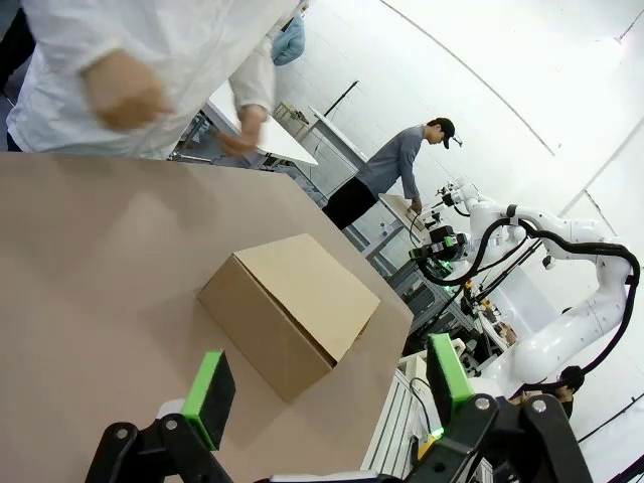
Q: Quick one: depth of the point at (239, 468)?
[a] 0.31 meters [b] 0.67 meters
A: [a] 0.31 meters
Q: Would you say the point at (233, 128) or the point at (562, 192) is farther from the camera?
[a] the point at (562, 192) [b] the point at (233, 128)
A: [a] the point at (562, 192)
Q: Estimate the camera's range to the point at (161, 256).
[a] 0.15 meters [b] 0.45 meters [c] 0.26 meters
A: [b] 0.45 meters
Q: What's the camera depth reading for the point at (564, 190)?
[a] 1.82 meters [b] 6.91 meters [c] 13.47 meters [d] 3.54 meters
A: [d] 3.54 meters
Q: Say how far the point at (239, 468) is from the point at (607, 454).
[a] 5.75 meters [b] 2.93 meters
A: [b] 2.93 meters
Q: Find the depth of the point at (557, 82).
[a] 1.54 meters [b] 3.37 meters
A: [b] 3.37 meters
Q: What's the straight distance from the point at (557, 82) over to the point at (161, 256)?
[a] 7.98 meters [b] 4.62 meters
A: [b] 4.62 meters
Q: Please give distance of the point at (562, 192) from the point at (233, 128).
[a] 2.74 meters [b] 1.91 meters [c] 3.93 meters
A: [c] 3.93 meters
